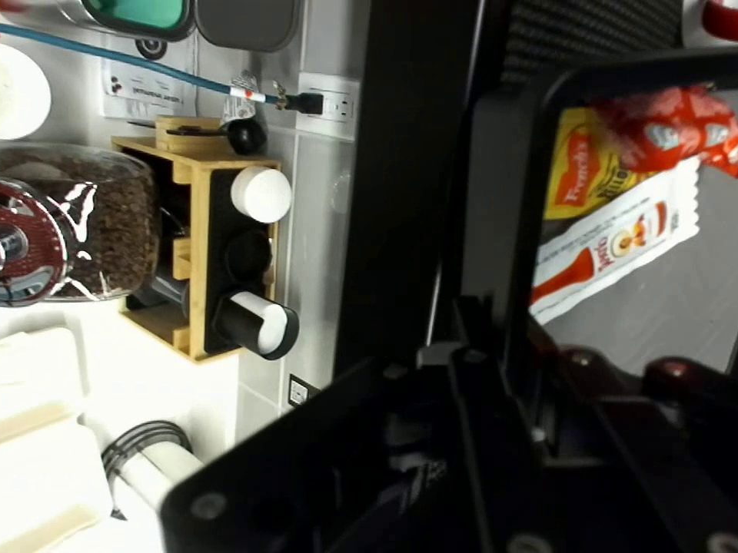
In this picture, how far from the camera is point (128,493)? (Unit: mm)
813 millimetres
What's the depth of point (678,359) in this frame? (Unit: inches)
4.8 inches
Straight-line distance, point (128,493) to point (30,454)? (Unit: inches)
5.6 inches
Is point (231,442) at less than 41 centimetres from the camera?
No
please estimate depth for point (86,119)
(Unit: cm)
69.1 centimetres
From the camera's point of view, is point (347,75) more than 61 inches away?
No
